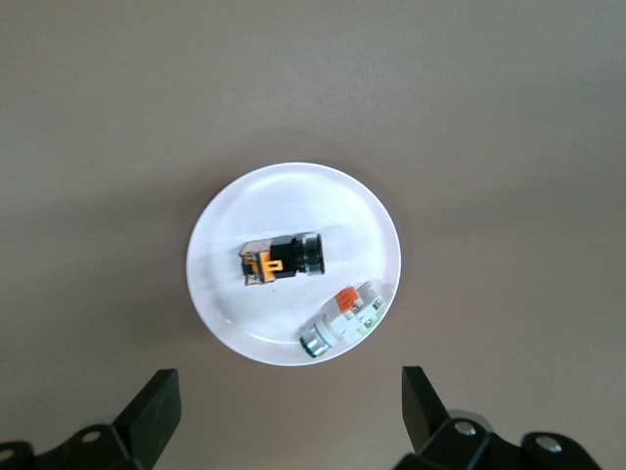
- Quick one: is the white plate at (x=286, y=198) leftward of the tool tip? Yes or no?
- Yes.
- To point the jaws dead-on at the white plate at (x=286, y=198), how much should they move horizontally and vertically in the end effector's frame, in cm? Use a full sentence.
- To line the gripper up with the white plate at (x=286, y=198) in its own frame, it should move 1.2cm left and 7.3cm up.
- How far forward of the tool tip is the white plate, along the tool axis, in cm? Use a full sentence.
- Measured along the approach axis, the fingertips are short of the white plate by 17.1cm.
